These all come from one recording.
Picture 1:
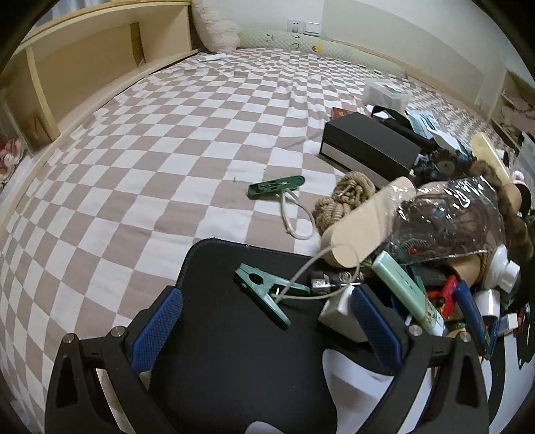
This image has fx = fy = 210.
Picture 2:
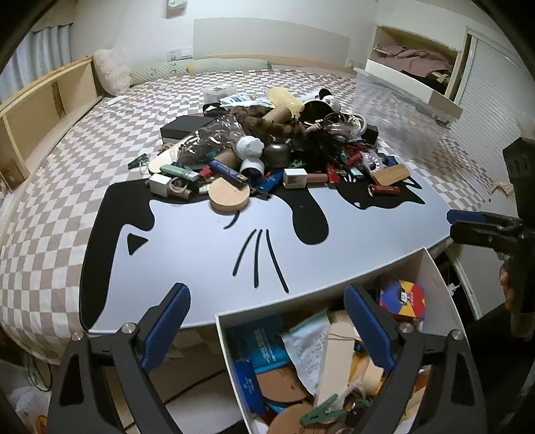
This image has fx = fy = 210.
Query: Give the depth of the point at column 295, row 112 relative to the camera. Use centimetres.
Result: 45.4 cm.
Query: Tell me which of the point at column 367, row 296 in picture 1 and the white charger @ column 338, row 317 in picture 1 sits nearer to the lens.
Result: The point at column 367, row 296 in picture 1.
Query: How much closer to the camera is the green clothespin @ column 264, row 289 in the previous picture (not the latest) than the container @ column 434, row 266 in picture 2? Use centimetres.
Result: 9.5 cm.
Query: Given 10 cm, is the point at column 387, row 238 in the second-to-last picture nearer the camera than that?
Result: No.
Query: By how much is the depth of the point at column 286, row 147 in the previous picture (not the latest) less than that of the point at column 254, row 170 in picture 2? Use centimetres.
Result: 9.1 cm.
